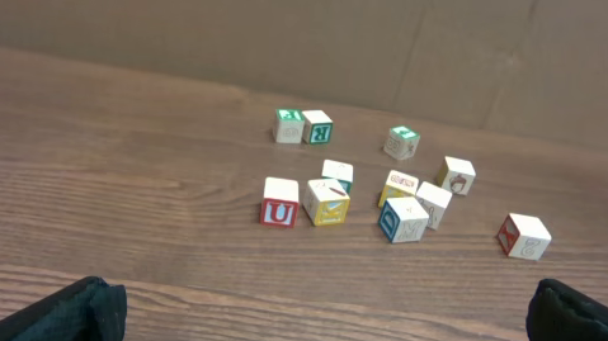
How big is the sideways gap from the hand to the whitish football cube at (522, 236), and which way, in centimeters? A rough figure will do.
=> Should be 19 centimeters right.
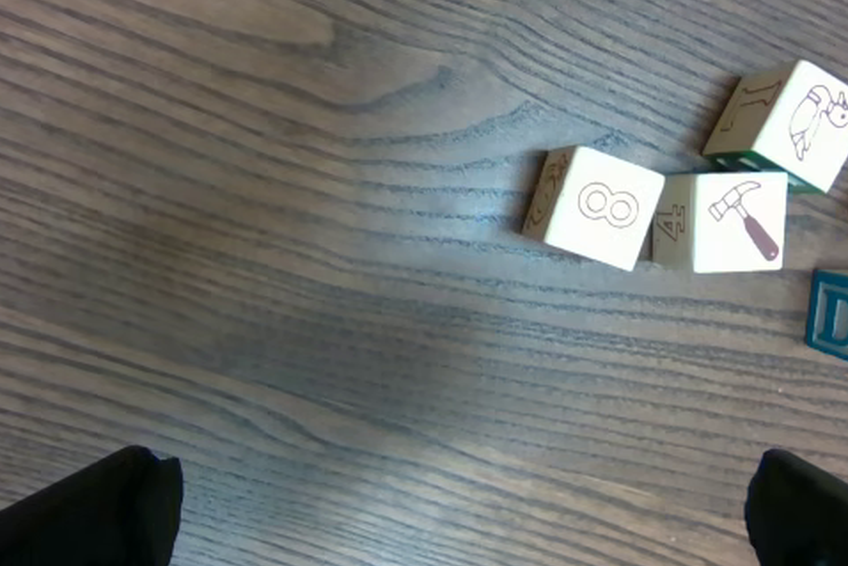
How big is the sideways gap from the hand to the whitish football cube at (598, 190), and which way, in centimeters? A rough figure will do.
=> Should be 5 centimeters right.
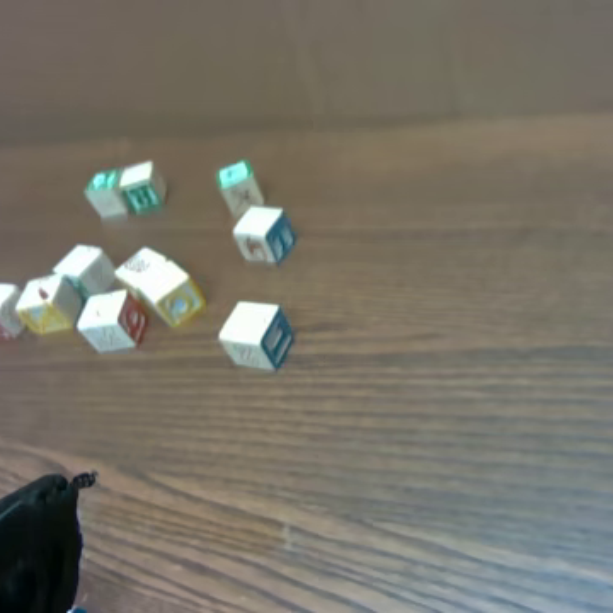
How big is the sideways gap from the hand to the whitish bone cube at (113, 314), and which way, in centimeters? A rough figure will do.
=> Should be 18 centimeters left.
